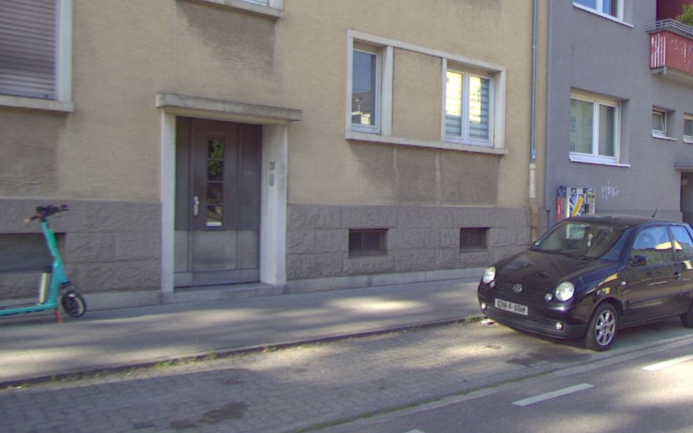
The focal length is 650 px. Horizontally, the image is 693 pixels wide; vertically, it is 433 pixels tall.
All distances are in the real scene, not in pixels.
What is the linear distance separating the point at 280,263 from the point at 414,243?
2.48 meters

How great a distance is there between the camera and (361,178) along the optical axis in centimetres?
1027

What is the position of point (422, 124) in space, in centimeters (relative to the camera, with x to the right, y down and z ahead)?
(130, -151, 1092)

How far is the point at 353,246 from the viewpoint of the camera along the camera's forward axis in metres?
10.3

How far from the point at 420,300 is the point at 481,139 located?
4107mm

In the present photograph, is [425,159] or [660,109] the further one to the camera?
[660,109]

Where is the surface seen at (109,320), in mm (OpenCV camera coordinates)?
(-2562, 1084, 7479)

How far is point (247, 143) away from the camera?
9.58 m

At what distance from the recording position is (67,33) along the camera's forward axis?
790cm

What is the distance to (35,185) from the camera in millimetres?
7772

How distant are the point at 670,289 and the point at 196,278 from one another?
6235mm

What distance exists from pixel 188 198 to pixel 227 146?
88 cm

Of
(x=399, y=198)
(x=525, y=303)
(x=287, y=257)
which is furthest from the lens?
(x=399, y=198)

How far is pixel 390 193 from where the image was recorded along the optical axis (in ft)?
34.7

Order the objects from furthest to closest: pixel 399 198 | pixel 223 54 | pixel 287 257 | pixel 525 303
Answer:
pixel 399 198 > pixel 287 257 > pixel 223 54 > pixel 525 303

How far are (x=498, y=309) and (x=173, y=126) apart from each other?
464cm

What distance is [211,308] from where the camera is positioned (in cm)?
824

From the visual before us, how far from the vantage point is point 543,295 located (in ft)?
23.1

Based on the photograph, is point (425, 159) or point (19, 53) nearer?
point (19, 53)

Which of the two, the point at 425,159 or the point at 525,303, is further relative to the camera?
the point at 425,159

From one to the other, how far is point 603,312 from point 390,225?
426cm

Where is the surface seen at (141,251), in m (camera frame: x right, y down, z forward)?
(-2.49, 0.41, 8.38)

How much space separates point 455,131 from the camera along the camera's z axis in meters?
11.8
